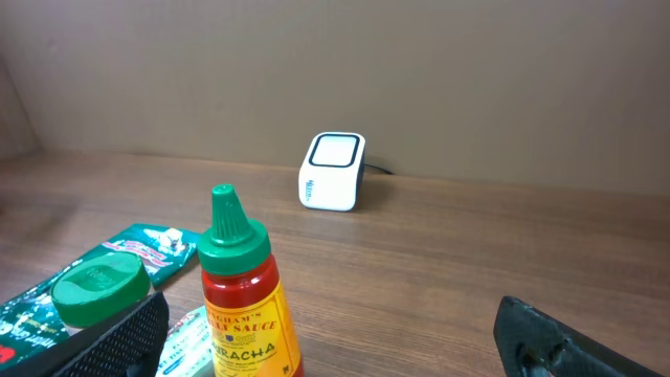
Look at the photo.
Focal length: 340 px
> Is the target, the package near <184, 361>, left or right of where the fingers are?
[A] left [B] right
[A] left
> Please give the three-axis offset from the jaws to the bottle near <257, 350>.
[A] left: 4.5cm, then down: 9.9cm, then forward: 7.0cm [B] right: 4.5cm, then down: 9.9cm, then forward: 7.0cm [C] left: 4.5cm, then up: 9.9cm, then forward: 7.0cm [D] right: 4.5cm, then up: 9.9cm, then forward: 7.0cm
[A] left: 4.5cm, then down: 9.9cm, then forward: 7.0cm
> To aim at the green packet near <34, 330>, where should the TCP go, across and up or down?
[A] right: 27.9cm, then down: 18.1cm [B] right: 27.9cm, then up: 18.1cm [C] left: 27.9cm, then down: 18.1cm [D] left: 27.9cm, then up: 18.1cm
[C] left: 27.9cm, then down: 18.1cm
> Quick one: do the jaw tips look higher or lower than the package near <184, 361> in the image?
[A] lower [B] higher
[B] higher
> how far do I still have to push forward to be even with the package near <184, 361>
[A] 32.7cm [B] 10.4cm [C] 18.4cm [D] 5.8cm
[B] 10.4cm
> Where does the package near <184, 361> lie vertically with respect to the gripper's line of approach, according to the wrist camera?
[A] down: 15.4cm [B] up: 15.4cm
[A] down: 15.4cm
